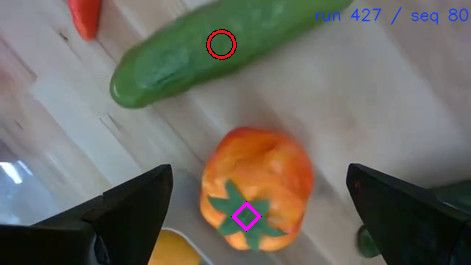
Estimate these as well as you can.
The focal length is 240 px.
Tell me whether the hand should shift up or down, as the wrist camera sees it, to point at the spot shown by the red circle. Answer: Up.
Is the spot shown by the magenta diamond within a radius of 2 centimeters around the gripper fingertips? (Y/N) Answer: N.
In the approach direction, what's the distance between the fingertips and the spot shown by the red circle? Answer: 5.2 centimeters.
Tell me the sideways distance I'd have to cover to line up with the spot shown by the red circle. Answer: 2.0 centimeters left.
